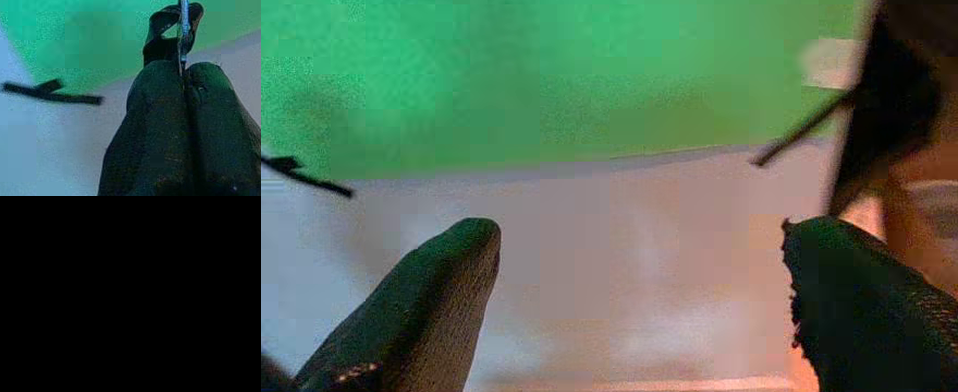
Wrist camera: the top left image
Question: Compute the depth of the spot at (23,39) in camera coordinates.
Answer: The distance between the lens and the spot at (23,39) is 39.6 cm.

Question: What's the camera's distance to the spot at (36,48)?
Answer: The range from the camera to the spot at (36,48) is 40.6 cm.

Question: What's the length of the vector from the spot at (111,21) to the spot at (55,98)?
Answer: Between the spot at (111,21) and the spot at (55,98), the distance is 12.4 cm.

Question: What distance is the spot at (55,98) from the camera at?
Answer: The spot at (55,98) has a depth from the camera of 45.6 cm.

